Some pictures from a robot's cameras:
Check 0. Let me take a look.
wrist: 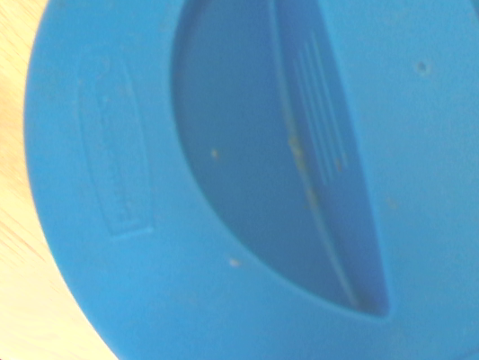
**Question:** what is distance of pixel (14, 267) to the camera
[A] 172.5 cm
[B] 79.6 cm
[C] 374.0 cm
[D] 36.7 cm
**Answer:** [D]

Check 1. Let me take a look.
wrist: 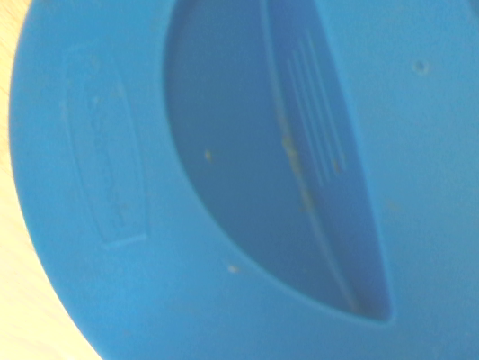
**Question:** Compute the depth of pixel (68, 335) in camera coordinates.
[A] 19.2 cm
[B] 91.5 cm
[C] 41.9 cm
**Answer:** [C]

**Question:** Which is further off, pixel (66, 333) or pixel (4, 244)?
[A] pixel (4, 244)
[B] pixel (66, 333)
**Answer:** [B]

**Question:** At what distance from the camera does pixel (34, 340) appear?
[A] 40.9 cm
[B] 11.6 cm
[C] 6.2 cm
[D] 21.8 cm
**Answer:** [A]

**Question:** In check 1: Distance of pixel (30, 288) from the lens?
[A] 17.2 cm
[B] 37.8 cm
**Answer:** [B]

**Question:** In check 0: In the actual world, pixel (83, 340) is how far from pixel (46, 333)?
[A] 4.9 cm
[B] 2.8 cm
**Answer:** [B]

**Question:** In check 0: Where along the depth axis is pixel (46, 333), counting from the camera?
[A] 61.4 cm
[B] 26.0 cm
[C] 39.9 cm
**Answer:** [C]

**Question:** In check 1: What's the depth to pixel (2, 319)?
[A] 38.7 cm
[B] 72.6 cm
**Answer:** [A]

